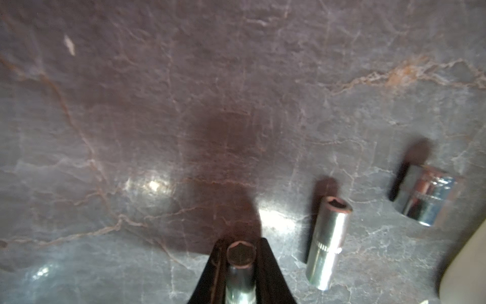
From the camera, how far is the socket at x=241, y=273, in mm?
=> 80
